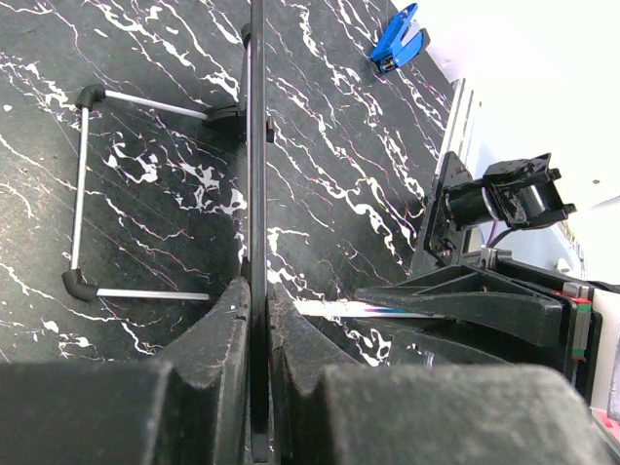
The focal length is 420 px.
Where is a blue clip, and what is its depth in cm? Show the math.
Position in the image: (405, 39)
Edge pixels: (388, 25), (413, 56)
Size in pixels = √((413 − 388)² + (56 − 25)²) = 40 px
Actual size ≈ 5.8 cm
Depth = focal length × actual size ÷ size in pixels = 420 × 5.8 ÷ 40 = 60.9 cm
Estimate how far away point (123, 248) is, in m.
0.303
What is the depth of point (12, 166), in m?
0.269
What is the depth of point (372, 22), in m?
0.599
